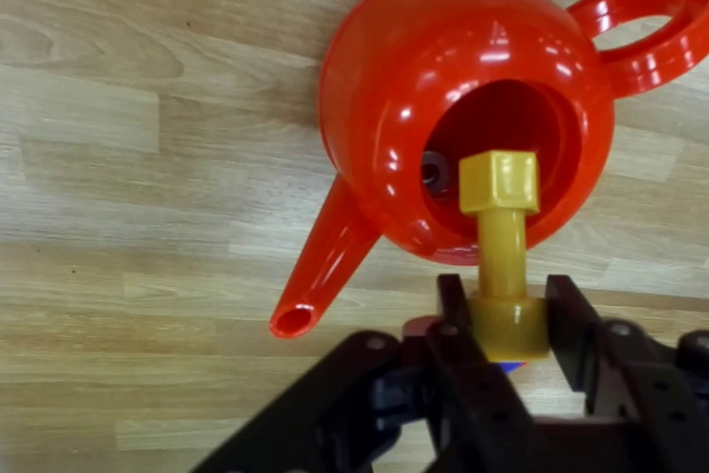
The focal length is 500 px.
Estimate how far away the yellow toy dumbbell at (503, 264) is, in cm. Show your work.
True span ≈ 6.6 cm
Edge pixels: (496, 150), (509, 360)
Span in pixels = √((509 - 496)² + (360 - 150)²) = 210 px
Distance from the camera = focal length · true span / span in pixels = 500 · 6.6 / 210 = 15.7 cm
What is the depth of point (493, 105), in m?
0.200
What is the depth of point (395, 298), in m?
0.287
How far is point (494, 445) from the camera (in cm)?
7.9
